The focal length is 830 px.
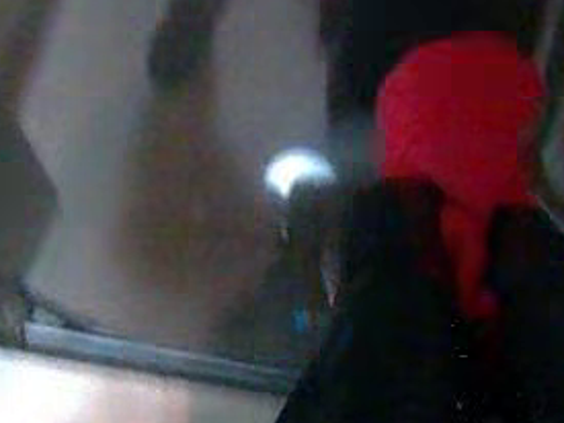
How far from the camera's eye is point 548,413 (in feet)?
0.199

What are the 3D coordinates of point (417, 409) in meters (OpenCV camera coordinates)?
(0.010, 0.014, 0.060)

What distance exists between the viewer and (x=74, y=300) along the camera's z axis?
0.667 metres

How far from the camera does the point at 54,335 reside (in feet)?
2.518

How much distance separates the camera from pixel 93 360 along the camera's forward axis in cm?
80.2

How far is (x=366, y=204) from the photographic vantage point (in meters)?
0.086

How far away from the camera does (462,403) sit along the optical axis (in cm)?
6.2

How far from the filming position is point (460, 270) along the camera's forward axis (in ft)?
0.259

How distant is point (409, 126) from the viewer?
0.096 m

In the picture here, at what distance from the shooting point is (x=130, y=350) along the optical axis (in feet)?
2.557
